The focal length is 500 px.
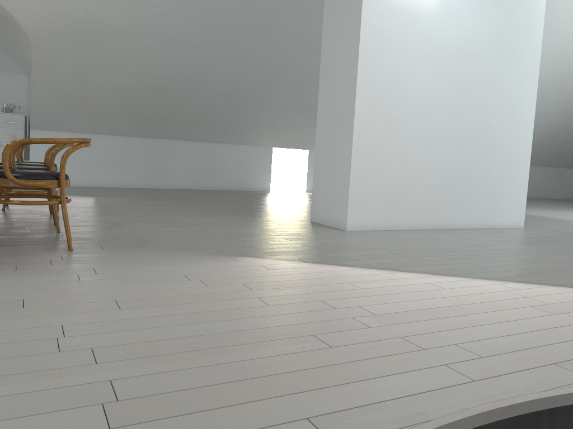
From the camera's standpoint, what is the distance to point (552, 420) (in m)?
1.51

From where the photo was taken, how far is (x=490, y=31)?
5.55 m

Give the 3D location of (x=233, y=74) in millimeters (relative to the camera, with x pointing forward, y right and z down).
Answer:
(8001, -862, -2021)

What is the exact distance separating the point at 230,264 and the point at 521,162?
4.42 m

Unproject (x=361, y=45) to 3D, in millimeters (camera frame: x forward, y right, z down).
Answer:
(4773, 724, -1486)

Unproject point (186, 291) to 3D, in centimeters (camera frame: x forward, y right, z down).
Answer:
(239, -48, 44)

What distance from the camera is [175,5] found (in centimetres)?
663

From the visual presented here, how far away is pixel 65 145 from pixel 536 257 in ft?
12.6

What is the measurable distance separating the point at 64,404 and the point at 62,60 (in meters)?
6.73

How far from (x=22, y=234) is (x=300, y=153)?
2018cm

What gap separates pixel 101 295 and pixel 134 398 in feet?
3.32

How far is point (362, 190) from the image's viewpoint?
195 inches

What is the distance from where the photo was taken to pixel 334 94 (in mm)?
5131

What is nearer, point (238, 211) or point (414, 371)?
point (414, 371)

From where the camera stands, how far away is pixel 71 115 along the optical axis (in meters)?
7.96

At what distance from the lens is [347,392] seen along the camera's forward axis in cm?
144

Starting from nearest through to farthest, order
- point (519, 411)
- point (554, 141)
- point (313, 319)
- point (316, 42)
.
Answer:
point (519, 411), point (313, 319), point (316, 42), point (554, 141)

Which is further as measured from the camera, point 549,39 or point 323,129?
point 549,39

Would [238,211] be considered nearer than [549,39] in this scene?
Yes

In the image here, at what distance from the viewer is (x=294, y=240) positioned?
13.5ft

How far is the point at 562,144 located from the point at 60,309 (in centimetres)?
1392

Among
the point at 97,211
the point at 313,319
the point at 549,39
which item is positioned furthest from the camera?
the point at 549,39

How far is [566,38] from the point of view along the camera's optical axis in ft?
30.1
